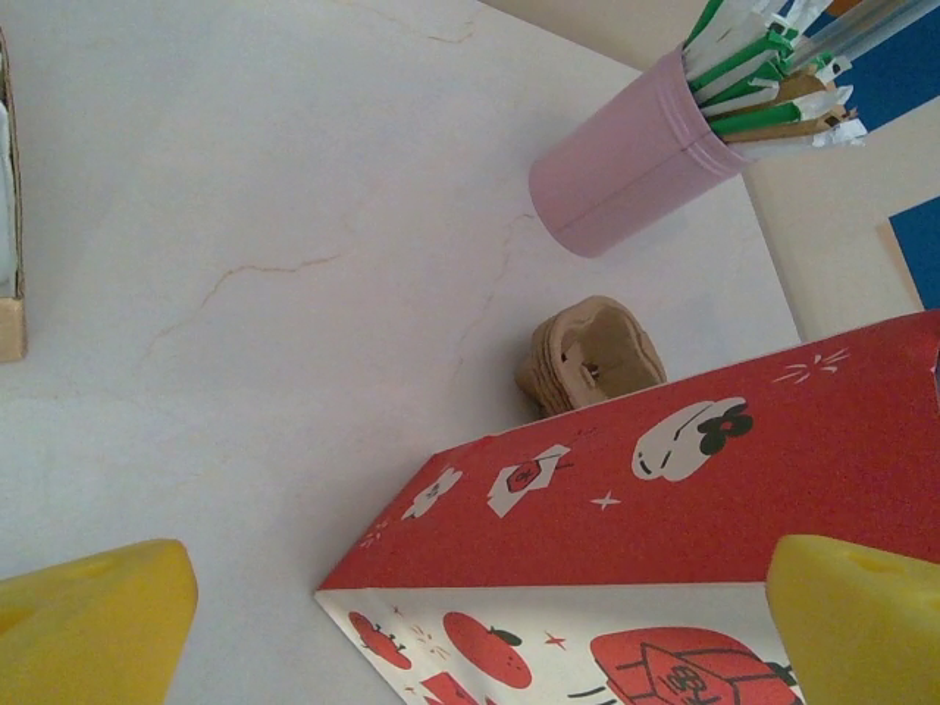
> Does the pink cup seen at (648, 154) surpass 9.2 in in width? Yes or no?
no
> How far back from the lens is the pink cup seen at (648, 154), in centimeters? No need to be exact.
42 cm
